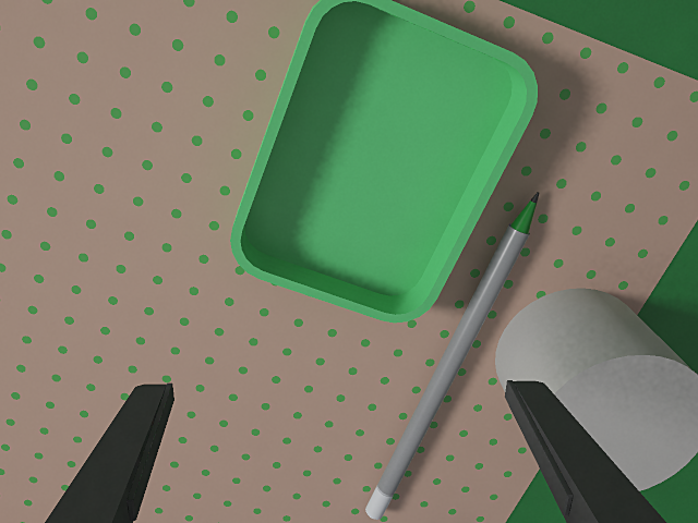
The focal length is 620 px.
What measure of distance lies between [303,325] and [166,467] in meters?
0.087

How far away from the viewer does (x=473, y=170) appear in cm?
20.5

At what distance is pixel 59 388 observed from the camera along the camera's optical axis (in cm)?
23.2

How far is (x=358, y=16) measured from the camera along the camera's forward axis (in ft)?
0.604

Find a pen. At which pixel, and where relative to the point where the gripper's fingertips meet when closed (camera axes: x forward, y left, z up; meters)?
(453, 357), offset (0.106, -0.040, -0.010)

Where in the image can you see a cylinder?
(611, 379)

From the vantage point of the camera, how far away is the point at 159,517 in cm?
26.1

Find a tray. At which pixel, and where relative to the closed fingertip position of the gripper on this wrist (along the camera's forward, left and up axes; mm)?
(380, 157), offset (78, -12, 59)

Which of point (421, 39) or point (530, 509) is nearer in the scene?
point (421, 39)

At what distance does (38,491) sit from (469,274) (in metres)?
0.196

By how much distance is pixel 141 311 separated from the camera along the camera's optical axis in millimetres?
222

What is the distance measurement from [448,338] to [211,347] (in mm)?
89

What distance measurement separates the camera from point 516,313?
0.760ft

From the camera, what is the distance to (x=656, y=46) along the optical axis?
19.7 centimetres

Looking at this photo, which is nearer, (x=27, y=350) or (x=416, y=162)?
(x=416, y=162)

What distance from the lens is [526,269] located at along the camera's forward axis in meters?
0.225

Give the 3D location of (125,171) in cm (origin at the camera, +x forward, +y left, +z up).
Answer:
(20.1, 7.3, 3.0)

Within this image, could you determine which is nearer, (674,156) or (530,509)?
(674,156)

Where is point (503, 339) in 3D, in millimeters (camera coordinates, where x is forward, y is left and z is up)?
(233, -57, -29)

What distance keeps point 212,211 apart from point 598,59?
132 mm
